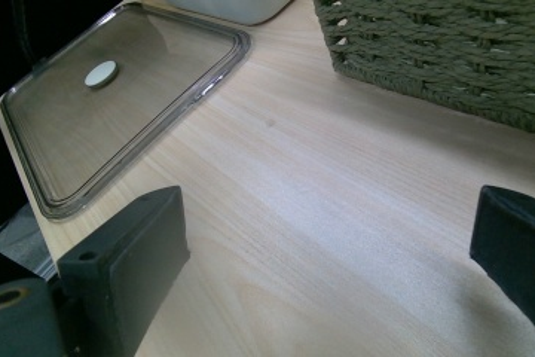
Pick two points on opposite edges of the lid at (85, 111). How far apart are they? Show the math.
True size ≈ 20.3 cm
Edge pixels: (24, 168), (187, 18)
Size in the image = √((187 − 24)² + (168 − 18)²) = 222 px
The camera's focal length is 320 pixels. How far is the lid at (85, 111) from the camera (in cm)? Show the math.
Depth = focal length × true size / size in the image = 320 × 20.3 / 222 = 29.3 cm
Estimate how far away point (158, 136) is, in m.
0.24
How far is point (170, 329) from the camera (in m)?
0.15
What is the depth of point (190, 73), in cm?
26.9
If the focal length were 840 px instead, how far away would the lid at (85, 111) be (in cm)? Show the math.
Depth = focal length × true size / size in the image = 840 × 20.3 / 222 = 76.8 cm
